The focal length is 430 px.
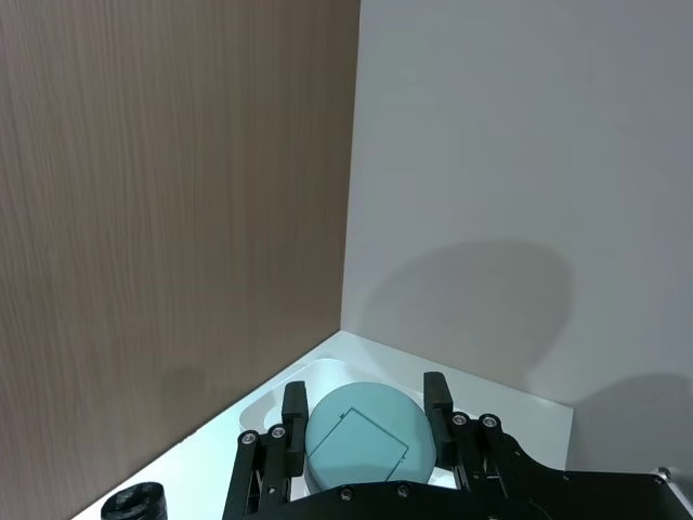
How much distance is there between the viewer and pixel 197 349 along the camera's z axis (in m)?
0.617

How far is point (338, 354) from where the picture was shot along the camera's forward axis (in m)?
0.879

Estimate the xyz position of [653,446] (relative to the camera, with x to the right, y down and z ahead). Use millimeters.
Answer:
(520, 328, 719)

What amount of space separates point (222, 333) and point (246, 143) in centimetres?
28.7

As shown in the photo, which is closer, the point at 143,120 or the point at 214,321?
the point at 143,120

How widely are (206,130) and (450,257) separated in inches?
19.05

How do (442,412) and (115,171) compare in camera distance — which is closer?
(442,412)

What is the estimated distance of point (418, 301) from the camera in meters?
0.861

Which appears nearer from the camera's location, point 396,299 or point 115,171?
point 115,171

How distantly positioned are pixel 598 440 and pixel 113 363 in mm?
802

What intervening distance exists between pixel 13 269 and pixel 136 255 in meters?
0.124

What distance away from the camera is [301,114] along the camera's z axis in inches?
27.31

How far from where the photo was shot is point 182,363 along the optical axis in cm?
59.9

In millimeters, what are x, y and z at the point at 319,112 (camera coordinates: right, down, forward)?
(-49, -244, 733)

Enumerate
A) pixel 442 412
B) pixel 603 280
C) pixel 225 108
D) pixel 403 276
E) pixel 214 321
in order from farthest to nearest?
1. pixel 403 276
2. pixel 603 280
3. pixel 214 321
4. pixel 225 108
5. pixel 442 412

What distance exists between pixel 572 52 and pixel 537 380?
0.558m

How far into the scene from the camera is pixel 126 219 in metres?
0.481

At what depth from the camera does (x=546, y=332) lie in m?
0.755

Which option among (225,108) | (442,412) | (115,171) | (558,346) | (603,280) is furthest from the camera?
(558,346)

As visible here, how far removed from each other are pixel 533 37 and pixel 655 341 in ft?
1.695

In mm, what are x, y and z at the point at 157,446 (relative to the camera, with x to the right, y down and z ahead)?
(-267, 270, 592)

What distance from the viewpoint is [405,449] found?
0.506 ft

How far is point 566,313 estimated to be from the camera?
28.72 inches
